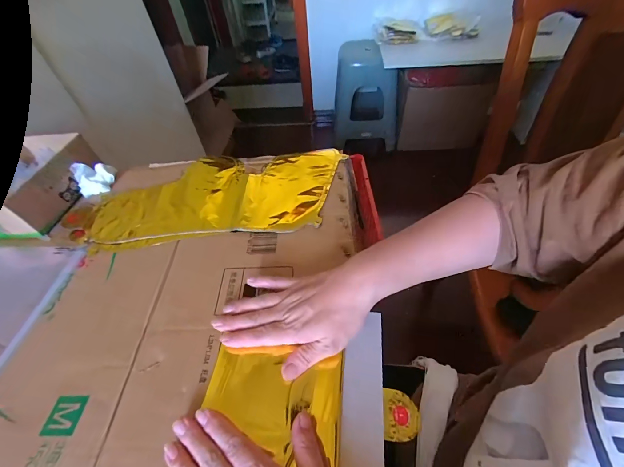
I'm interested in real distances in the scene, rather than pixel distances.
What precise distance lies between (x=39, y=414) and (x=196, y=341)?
0.513 feet

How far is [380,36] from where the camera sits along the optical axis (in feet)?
5.547

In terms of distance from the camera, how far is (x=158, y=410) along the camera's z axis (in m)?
0.280

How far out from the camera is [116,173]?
1.722 feet

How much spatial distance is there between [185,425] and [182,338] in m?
0.091

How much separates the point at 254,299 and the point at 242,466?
148mm

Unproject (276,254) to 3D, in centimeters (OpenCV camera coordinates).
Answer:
(-4.8, 2.8, 39.0)

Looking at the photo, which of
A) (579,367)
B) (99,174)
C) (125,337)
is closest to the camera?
(579,367)

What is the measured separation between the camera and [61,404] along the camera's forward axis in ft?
0.953

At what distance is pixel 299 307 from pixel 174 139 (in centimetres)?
109.8

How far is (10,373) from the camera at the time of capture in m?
0.319

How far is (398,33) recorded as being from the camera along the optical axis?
1672 mm

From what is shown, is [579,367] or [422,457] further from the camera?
[422,457]

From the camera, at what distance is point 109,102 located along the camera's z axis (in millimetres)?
1053

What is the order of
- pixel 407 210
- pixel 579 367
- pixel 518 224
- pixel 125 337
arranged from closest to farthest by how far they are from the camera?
pixel 579 367 < pixel 518 224 < pixel 125 337 < pixel 407 210

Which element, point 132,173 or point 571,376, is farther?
point 132,173

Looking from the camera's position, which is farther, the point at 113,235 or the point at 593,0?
the point at 593,0

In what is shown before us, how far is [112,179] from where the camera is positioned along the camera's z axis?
1.703ft

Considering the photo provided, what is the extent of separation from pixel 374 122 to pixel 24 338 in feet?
5.851

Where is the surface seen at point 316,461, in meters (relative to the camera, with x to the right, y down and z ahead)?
(0.003, 0.180, 0.231)

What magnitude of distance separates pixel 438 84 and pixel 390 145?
41.0cm

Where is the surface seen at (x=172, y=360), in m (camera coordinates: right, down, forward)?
(-0.148, 0.135, 0.310)

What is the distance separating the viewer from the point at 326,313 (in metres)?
0.280
